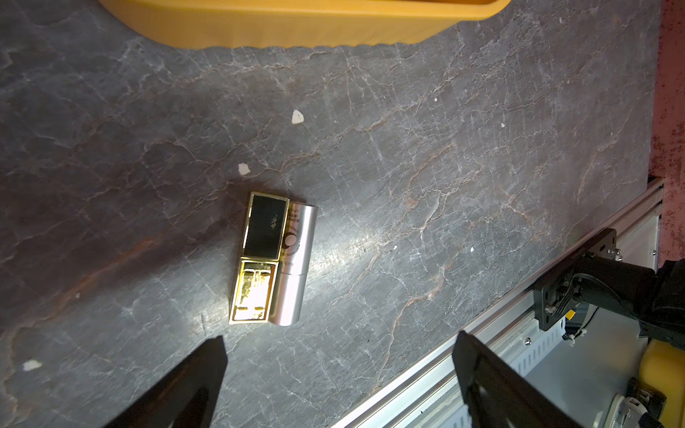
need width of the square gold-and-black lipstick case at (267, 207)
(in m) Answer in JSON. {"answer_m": 0.022}
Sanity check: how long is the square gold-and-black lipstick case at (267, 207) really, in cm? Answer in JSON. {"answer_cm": 7.5}
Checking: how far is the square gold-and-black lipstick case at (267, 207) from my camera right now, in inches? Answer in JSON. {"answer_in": 5.6}
